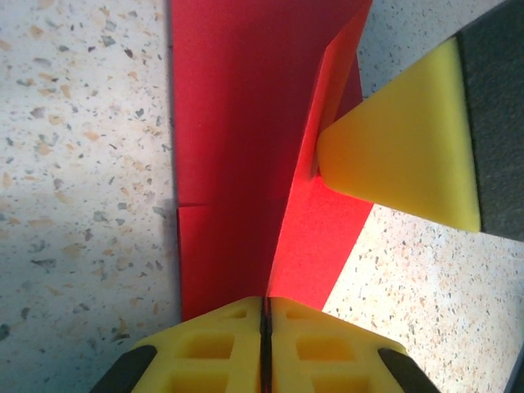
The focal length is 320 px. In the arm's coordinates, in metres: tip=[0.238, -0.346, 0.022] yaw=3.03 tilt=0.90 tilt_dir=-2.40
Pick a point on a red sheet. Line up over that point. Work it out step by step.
Red sheet: at (260, 83)
Spot straight below the gripper: (244, 307)
Gap right in the picture ≈ 0.004 m
Gap up in the picture ≈ 0.076 m
Picture right, in the arm's axes = (cos(yaw), sin(yaw)) = (cos(3.03), sin(3.03)) = (-0.994, 0.111)
Picture up, in the arm's axes = (-sin(yaw), cos(yaw)) = (-0.111, -0.994)
Move = gap right × picture right + gap up × picture up = 0.004 × (-0.994, 0.111) + 0.076 × (-0.111, -0.994) = (-0.012, -0.075) m
New position = tip + move = (0.238, -0.346) + (-0.012, -0.075) = (0.226, -0.421) m
Distance to move = √((-0.012)² + (-0.075)²) = 0.076 m
Already lined up (within 0.02 m)? 0.076 ≥ 0.02, so no
